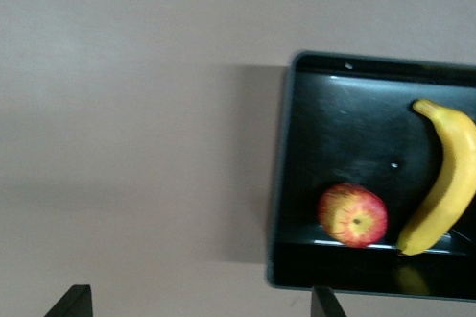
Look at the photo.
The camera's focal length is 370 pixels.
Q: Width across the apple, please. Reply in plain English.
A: Edge to edge, the apple spans 7.9 cm.
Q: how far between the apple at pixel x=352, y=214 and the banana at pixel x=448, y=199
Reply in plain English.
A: Measured point to point, the apple at pixel x=352, y=214 and the banana at pixel x=448, y=199 are 12.4 cm apart.
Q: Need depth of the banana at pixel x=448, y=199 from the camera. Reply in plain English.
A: Looking through the camera, the banana at pixel x=448, y=199 is about 43.4 cm away.
